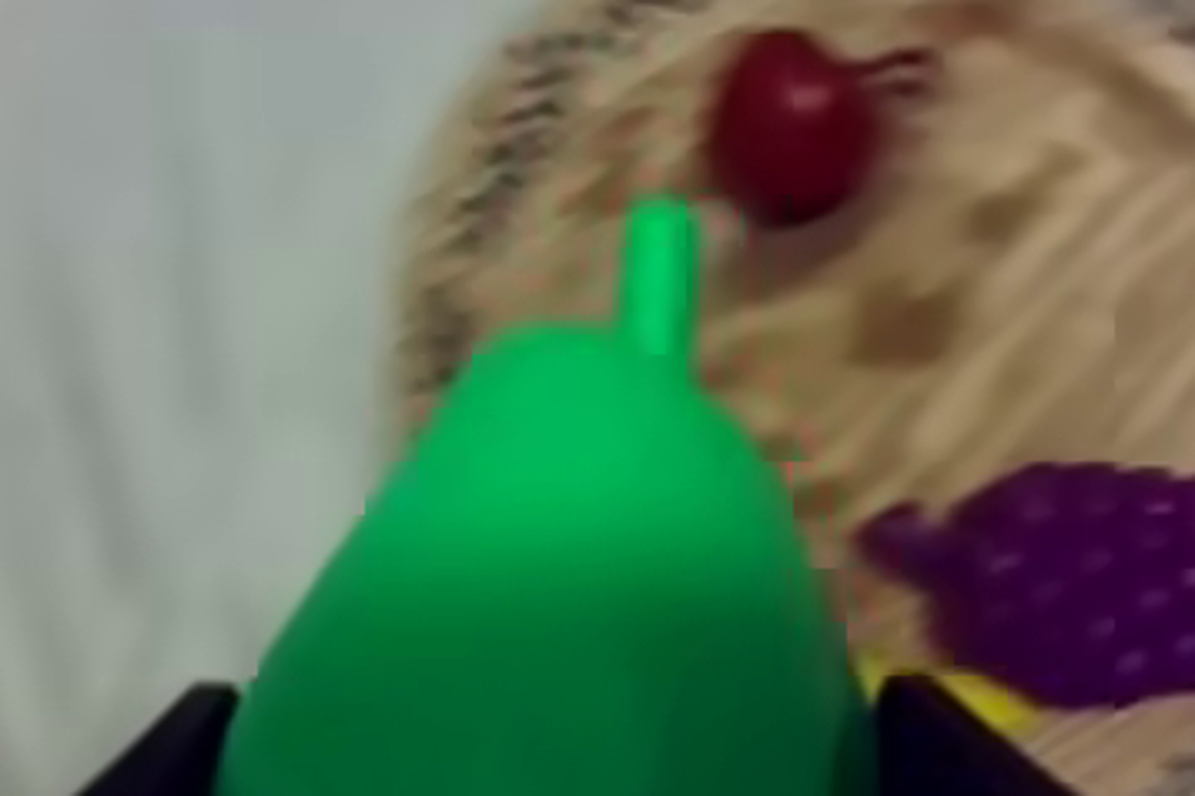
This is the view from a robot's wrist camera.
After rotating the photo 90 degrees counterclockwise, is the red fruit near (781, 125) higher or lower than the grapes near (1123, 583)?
lower
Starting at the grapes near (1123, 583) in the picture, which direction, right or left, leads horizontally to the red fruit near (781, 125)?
left
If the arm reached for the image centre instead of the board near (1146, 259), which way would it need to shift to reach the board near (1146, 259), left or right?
right
